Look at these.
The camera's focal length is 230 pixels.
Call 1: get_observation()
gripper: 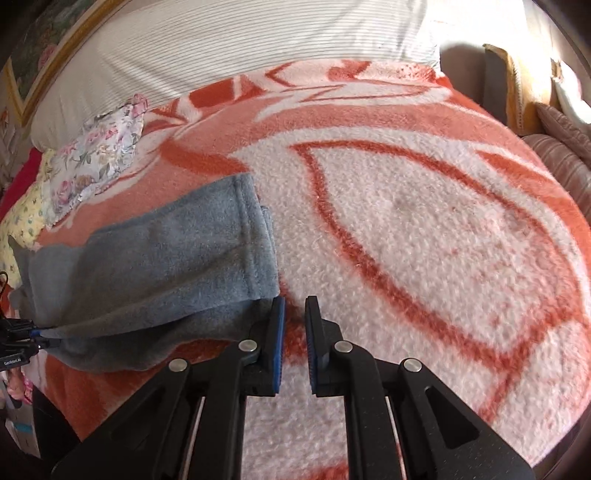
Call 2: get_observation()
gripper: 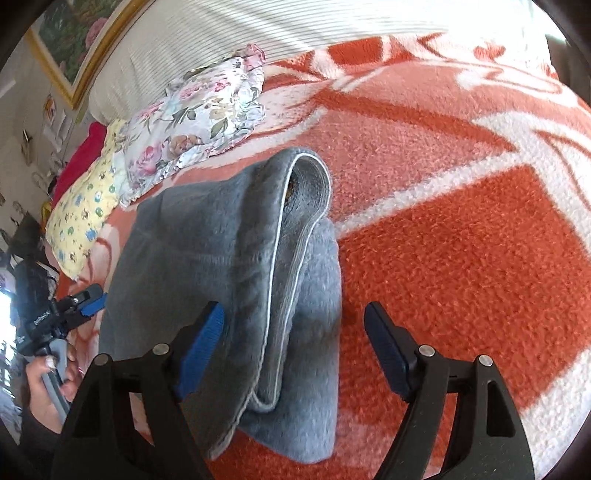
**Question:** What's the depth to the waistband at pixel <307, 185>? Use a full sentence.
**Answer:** From the lens, the waistband at pixel <307, 185> is about 13.7 centimetres away.

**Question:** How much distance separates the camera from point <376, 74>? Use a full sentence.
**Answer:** Measured from the camera, point <376, 74> is 29.1 centimetres away.

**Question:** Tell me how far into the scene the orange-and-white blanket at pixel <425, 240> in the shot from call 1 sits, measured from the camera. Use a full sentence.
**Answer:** The orange-and-white blanket at pixel <425, 240> in the shot from call 1 lies at roughly 14.1 centimetres from the camera.

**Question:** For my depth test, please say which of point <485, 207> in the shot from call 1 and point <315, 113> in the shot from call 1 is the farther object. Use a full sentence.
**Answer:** Of point <485, 207> in the shot from call 1 and point <315, 113> in the shot from call 1, the one sitting further away is point <315, 113> in the shot from call 1.

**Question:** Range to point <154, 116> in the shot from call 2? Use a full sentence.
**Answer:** In camera coordinates, point <154, 116> in the shot from call 2 has a depth of 42.3 centimetres.

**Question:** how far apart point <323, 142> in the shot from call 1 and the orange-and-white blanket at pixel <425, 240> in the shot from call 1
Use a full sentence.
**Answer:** As the crow flies, point <323, 142> in the shot from call 1 to the orange-and-white blanket at pixel <425, 240> in the shot from call 1 is 15.6 centimetres.

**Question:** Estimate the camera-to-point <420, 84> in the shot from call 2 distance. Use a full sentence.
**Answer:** Measured from the camera, point <420, 84> in the shot from call 2 is 22.5 centimetres away.

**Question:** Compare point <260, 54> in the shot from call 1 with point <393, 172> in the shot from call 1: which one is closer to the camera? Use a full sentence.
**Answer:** Of point <260, 54> in the shot from call 1 and point <393, 172> in the shot from call 1, nearest the camera position is point <393, 172> in the shot from call 1.

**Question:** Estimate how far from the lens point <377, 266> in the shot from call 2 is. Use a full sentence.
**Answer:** In camera coordinates, point <377, 266> in the shot from call 2 has a depth of 14.2 centimetres.

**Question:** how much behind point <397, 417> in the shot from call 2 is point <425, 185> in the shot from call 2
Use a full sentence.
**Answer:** Seen from the camera, point <425, 185> in the shot from call 2 lies further off than point <397, 417> in the shot from call 2 by about 7.1 centimetres.

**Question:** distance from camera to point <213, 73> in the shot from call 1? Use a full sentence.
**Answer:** The distance from the camera to point <213, 73> in the shot from call 1 is 40.9 centimetres.

